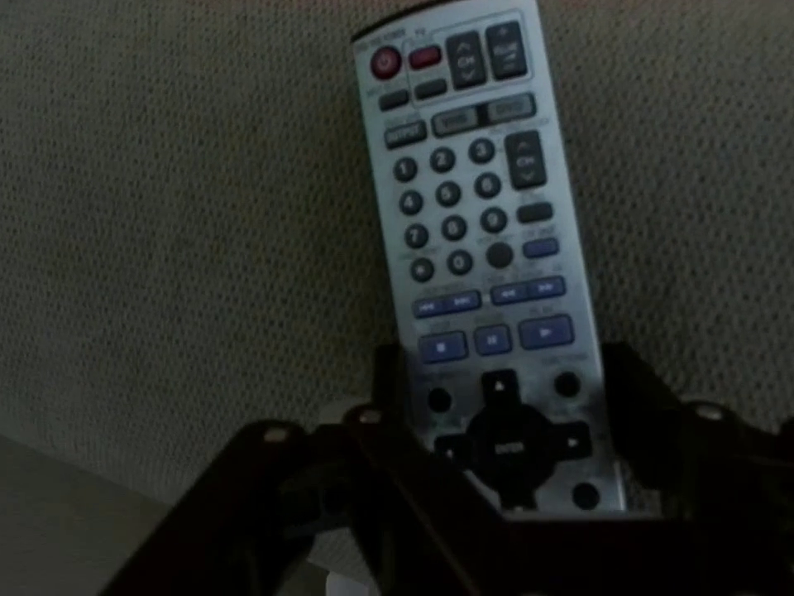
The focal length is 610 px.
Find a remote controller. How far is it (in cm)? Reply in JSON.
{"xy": [506, 410], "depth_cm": 15.5}
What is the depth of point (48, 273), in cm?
21.7
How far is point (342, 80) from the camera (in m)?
0.197
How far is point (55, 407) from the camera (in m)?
0.232
